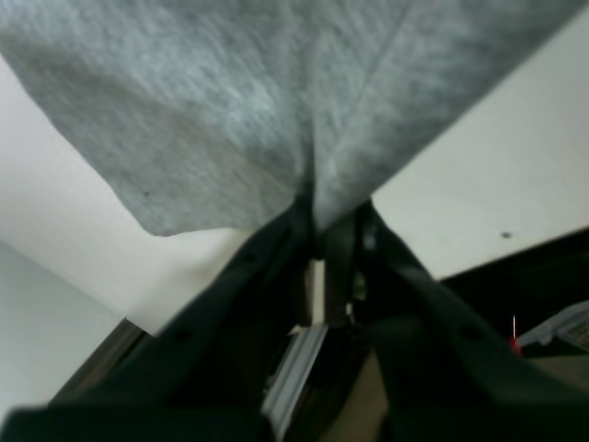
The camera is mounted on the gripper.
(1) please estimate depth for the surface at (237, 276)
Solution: The surface at (237, 276) sits 79 millimetres from the camera.
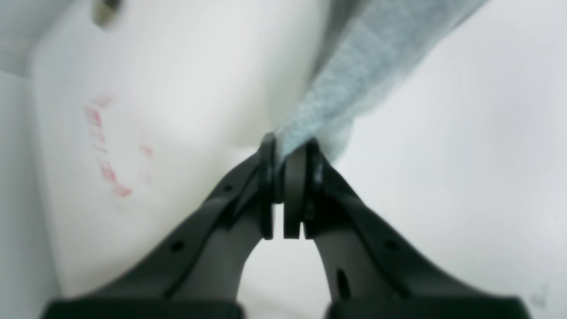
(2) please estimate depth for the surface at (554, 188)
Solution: The surface at (554, 188) sits 174 millimetres from the camera.
